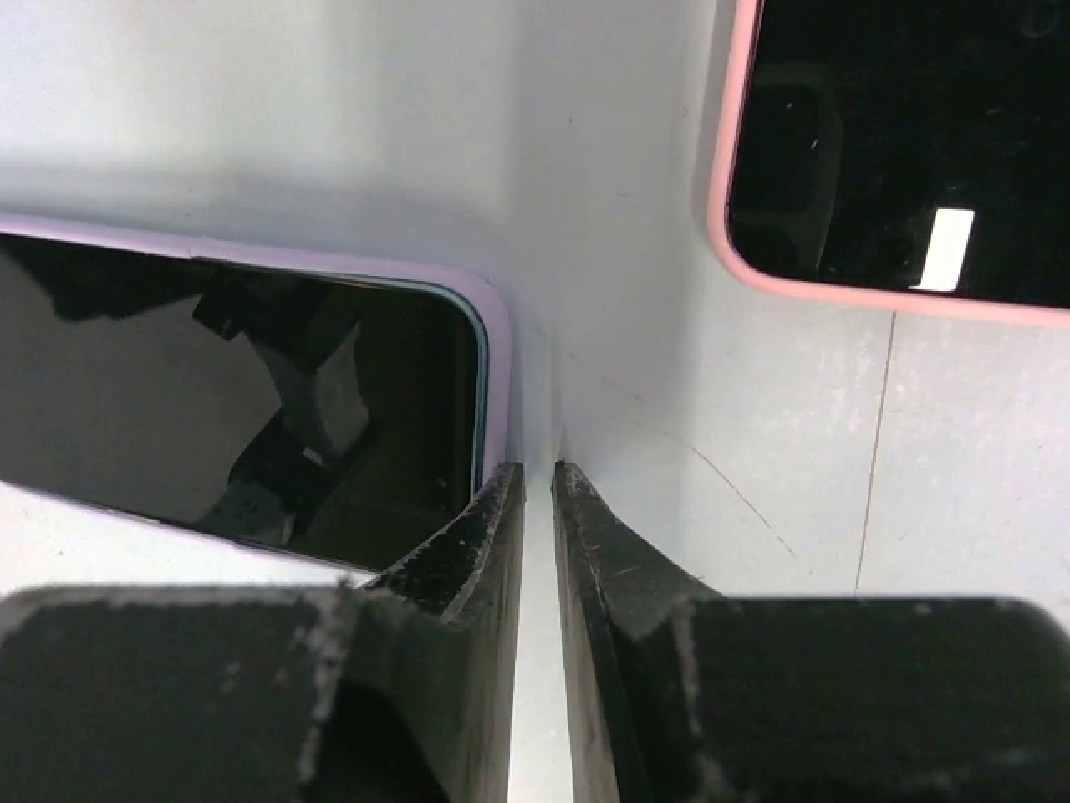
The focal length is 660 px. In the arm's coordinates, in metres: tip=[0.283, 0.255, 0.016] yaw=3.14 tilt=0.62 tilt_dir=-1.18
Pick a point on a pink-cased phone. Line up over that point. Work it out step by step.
Pink-cased phone: at (905, 300)
Spot straight below the gripper: (541, 465)
Error right in the picture ≈ 0.069 m
Error up in the picture ≈ 0.043 m
Picture right, in the arm's axes = (cos(yaw), sin(yaw)) = (cos(3.14), sin(3.14)) = (-1.000, 0.002)
Picture up, in the arm's axes = (-sin(yaw), cos(yaw)) = (-0.002, -1.000)
Move = error right × picture right + error up × picture up = 0.069 × (-1.000, 0.002) + 0.043 × (-0.002, -1.000) = (-0.069, -0.043) m
New position = tip + move = (0.283, 0.255) + (-0.069, -0.043) = (0.214, 0.212) m
Distance to move = √((-0.069)² + (-0.043)²) = 0.081 m
Lined up before moving (within 0.02 m)? 0.081 ≥ 0.02, so no
